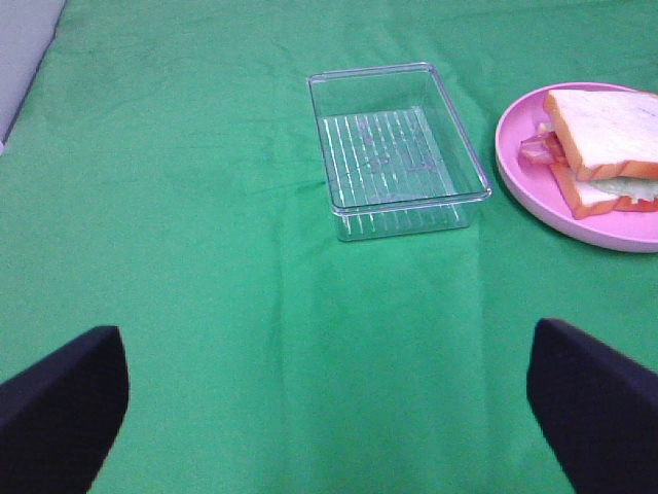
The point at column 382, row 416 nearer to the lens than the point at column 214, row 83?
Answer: yes
